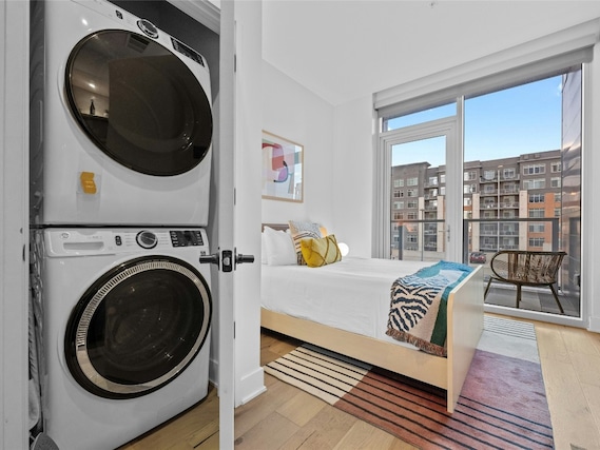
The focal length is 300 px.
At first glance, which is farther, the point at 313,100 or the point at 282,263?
the point at 313,100

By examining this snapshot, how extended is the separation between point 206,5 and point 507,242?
3.84 metres

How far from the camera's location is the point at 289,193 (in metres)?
3.56

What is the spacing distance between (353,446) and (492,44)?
374 centimetres

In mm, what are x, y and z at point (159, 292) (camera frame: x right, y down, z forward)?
(-652, 313, 1364)

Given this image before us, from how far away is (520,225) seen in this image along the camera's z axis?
3519 millimetres

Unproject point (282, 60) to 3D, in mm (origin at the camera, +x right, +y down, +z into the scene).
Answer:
(-204, -1841, 3316)

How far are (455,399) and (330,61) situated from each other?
3.31m

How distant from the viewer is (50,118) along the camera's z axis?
3.53 ft

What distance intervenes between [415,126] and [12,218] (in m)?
4.20

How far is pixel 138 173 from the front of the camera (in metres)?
1.32

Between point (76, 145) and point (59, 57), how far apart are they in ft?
1.06

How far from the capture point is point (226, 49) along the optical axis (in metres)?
0.90

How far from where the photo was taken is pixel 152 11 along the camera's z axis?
202 centimetres

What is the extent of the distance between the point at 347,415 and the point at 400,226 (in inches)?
122

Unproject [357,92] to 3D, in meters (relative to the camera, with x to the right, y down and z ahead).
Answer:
(0.79, -1.83, 4.10)

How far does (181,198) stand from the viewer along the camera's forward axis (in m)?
1.49

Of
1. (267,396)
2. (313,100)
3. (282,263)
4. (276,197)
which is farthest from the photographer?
(313,100)

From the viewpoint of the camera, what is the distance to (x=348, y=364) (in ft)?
6.87

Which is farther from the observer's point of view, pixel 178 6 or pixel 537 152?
pixel 537 152

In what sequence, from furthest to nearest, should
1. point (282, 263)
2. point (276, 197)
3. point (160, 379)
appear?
point (276, 197)
point (282, 263)
point (160, 379)

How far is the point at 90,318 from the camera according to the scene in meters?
1.15
